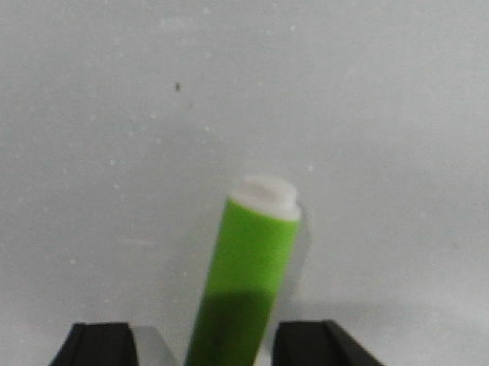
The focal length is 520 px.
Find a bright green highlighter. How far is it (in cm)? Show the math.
Location: (261, 217)
Opposite edges: (194, 327), (259, 344)
Size in pixels = √((259 - 194)² + (344 - 327)²) = 67 px
True size ≈ 1.5 cm
Distance from the camera = focal length · true size / size in pixels = 520 · 1.5 / 67 = 11.6 cm
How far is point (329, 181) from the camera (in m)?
0.113
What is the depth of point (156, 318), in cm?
12.7
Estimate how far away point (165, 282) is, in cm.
12.4
